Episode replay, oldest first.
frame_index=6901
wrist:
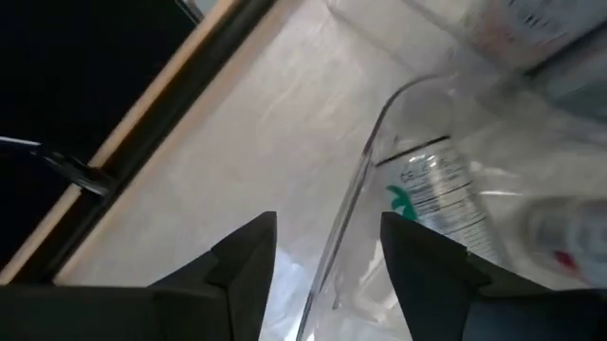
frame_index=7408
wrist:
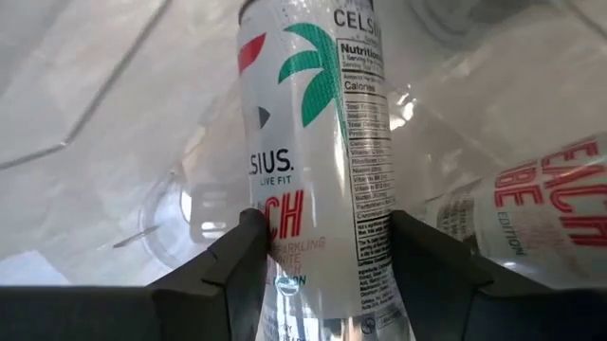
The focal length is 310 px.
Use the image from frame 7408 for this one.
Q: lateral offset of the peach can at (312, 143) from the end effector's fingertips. Close to 0.008 m to the left.
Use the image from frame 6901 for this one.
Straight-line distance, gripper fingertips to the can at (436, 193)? Distance is 0.104 m.
